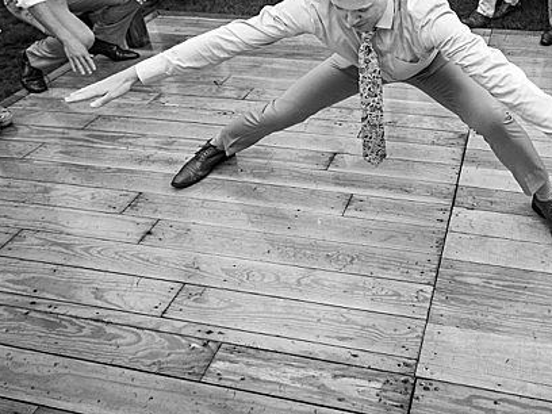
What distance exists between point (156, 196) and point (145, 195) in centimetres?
5

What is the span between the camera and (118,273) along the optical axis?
2.05 metres

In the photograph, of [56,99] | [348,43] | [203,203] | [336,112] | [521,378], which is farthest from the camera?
[56,99]

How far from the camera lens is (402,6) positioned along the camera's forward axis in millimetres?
1614

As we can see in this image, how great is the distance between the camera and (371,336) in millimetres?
1668

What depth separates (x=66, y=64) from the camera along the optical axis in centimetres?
350

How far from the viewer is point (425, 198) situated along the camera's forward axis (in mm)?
2101

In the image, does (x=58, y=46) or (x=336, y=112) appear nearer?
(x=336, y=112)

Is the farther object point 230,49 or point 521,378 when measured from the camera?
point 230,49

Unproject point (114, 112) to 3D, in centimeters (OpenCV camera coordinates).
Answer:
(-72, -46, 299)

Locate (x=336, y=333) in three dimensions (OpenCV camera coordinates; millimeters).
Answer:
(177, 336, 1698)

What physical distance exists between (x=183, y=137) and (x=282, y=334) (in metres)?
1.25

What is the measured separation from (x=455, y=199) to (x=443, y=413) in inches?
32.9

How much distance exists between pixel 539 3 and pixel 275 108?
2.54m

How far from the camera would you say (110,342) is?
1832mm

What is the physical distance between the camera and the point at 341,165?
2353mm

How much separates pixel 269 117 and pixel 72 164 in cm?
93

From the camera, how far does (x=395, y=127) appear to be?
2543mm

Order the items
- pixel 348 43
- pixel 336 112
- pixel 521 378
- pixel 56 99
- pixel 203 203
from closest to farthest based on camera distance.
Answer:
1. pixel 521 378
2. pixel 348 43
3. pixel 203 203
4. pixel 336 112
5. pixel 56 99

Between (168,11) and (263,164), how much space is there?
2240 mm

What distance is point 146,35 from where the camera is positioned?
373 centimetres

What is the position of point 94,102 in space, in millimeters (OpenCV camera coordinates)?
(-512, -321, 1886)

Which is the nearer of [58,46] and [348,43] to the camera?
[348,43]
